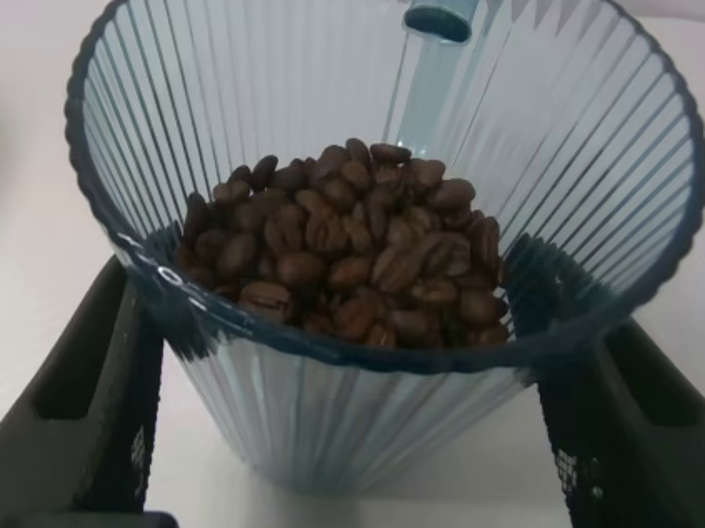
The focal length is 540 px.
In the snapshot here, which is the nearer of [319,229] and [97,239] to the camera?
[319,229]

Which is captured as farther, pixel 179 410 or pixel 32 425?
pixel 179 410

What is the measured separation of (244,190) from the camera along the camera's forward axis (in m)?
0.122

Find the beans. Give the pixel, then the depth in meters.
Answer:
(349, 264), 0.114 meters

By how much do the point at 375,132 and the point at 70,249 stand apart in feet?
0.359

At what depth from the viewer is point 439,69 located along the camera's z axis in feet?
0.435

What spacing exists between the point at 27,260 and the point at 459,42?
0.147 m

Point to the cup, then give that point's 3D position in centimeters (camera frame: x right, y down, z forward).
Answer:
[384,172], at (0.7, -2.2, 13.2)

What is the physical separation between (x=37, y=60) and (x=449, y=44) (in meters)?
0.191

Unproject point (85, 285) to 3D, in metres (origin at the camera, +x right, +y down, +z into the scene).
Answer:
(-0.086, 0.007, 0.168)

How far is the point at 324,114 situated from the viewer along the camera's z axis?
0.456 feet

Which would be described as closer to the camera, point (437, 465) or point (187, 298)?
point (187, 298)

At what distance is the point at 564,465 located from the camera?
0.098 meters

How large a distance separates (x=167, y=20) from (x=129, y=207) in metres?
0.037

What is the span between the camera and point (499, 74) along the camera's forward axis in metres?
0.126

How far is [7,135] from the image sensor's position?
0.199m

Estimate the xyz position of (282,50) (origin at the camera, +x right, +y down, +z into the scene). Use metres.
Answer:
(-0.016, -0.049, 0.124)

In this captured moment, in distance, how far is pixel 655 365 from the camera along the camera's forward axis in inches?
3.54

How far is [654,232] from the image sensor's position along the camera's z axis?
8.7 centimetres
